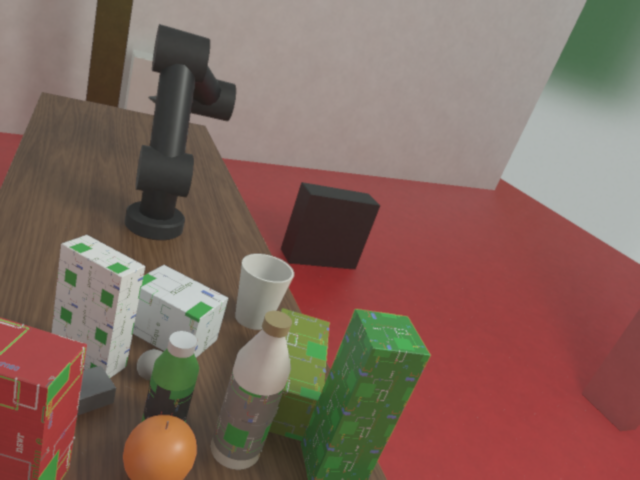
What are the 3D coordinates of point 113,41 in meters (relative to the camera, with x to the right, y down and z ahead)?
(-0.932, -0.896, 2.252)

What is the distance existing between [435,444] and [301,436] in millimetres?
1192

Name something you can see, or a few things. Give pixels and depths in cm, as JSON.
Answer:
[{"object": "bottle", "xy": [253, 394], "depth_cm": 53.5}]

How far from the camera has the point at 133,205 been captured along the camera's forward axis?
1.016 metres

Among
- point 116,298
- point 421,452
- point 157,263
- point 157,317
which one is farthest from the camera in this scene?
point 421,452

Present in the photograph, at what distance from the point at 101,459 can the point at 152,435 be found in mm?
84

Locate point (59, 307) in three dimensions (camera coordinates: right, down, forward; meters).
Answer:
(-0.328, 0.085, 0.628)

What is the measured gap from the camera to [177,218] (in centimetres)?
102.5

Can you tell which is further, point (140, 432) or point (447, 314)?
point (447, 314)

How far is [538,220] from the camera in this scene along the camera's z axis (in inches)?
192.83

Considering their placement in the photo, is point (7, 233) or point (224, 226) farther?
point (224, 226)

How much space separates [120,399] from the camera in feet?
2.036

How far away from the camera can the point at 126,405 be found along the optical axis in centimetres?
61.5

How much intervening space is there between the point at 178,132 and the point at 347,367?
61.6 cm

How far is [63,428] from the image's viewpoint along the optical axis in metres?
0.464

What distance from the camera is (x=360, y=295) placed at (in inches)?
95.93

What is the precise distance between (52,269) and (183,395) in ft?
1.278

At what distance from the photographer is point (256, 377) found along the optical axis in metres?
0.527
